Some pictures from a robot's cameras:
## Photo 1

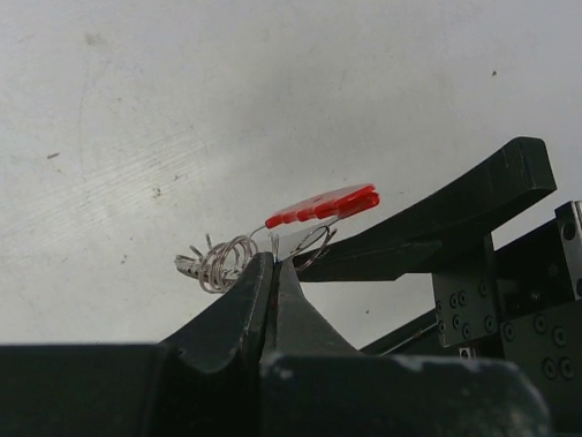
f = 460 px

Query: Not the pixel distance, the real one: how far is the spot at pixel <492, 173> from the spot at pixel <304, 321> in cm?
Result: 10.9 cm
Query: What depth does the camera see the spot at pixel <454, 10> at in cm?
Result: 55.2 cm
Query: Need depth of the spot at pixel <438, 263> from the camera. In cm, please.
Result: 20.3 cm
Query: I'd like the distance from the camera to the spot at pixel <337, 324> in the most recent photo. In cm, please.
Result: 53.6 cm
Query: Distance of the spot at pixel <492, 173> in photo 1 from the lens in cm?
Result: 16.6 cm
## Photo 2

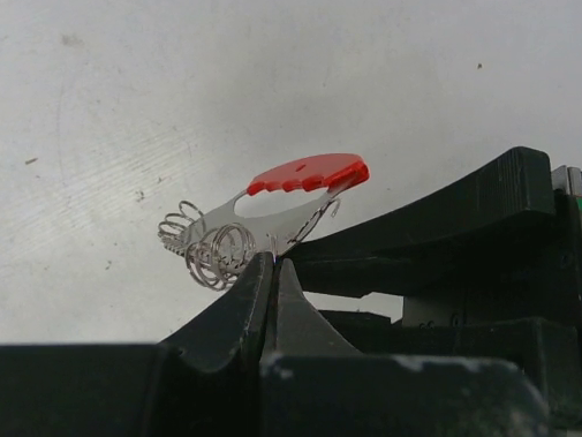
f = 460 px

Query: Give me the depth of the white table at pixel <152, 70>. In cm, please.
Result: 47.5 cm
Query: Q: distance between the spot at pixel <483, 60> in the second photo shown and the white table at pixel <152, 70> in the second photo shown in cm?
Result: 39.8 cm
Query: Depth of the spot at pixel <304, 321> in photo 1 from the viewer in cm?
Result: 9.1 cm
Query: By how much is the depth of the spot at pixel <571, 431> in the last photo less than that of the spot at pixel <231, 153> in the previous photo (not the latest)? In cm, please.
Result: 39.1 cm
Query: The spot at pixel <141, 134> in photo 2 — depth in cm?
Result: 47.6 cm
